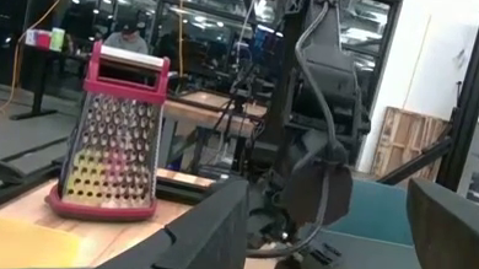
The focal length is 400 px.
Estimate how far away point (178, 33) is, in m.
4.584
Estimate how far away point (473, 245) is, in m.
0.076
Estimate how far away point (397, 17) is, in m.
4.886
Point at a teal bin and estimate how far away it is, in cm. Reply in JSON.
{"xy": [377, 262], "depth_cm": 59.8}
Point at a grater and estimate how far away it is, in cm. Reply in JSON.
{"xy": [105, 188], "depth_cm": 59.4}
